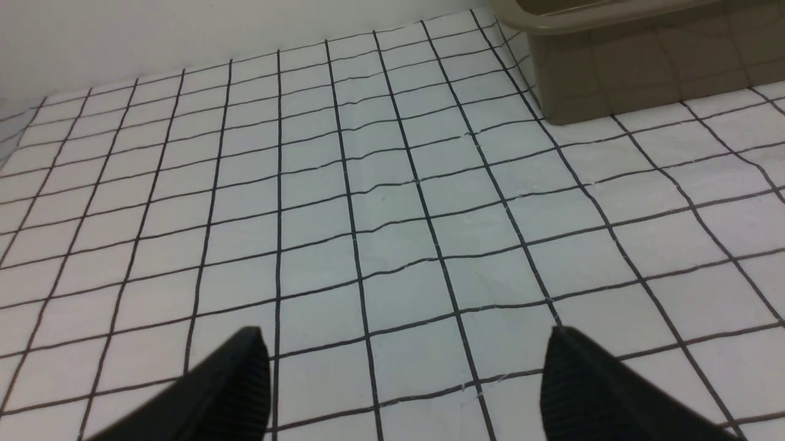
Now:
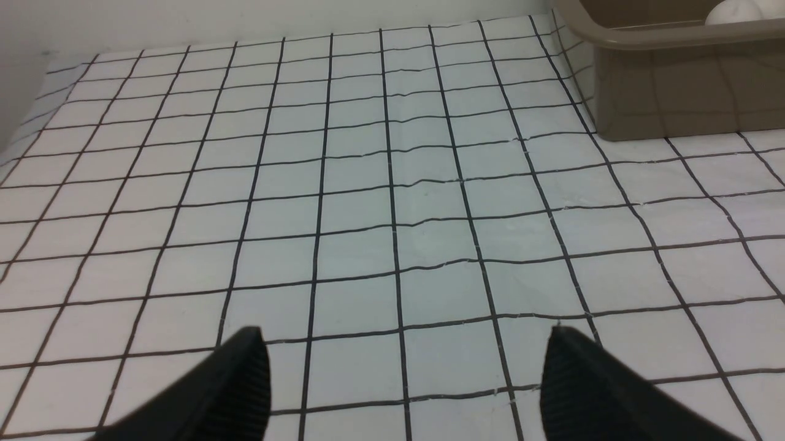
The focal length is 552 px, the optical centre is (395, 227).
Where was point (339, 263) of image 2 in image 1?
[302, 278]
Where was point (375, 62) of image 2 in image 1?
[324, 74]
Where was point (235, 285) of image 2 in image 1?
[199, 312]
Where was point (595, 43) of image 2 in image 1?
[527, 31]
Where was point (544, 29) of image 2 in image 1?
[486, 21]
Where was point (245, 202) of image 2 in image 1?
[204, 227]
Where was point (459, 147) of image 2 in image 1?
[412, 148]
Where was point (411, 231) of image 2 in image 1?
[371, 237]
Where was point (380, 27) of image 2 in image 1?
[326, 38]
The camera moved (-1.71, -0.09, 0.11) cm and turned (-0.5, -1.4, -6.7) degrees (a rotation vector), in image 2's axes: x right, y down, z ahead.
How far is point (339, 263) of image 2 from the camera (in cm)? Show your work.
Same point in image 1: (302, 278)
Lens distortion: small
Without the rotation = (302, 278) rotated by (0.5, 1.4, 6.7) degrees = (311, 263)
Parallax in x = 311 - 339 = -28 px
Pixels from centre = 311 - 395 = -84 px
Depth = (focal length * move right - pixels from centre * move ahead) / parallax = (552 * (-1.71) - (-84) * 0.11) / (-28) = (-943.92 - (-9.24)) / (-28) = -934.68 / (-28) = 33.4 cm
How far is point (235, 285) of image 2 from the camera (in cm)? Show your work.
Same point in image 1: (199, 312)
Lens distortion: small
Without the rotation = (199, 312) rotated by (0.5, 1.4, 6.7) degrees = (206, 284)
Parallax in x = 206 - 235 = -29 px
Pixels from centre = 206 - 395 = -189 px
Depth = (focal length * move right - pixels from centre * move ahead) / parallax = (552 * (-1.71) - (-189) * 0.11) / (-29) = (-943.92 - (-20.79)) / (-29) = -923.13 / (-29) = 31.8 cm
